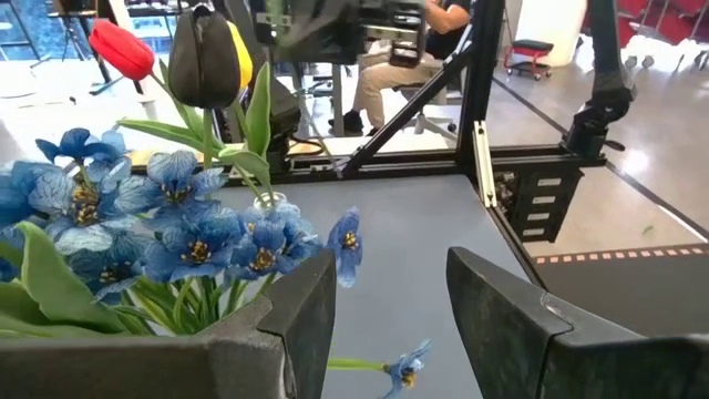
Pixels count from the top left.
Prompt: Trimming a strip off just one side edge, which side, right or left, would you crop to cut out the leaf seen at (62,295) but keep the blue blossom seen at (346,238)?
Response: Left.

Prompt: Of the right or left border of the picture, which does the leaf sit nearer to?
Response: Left.

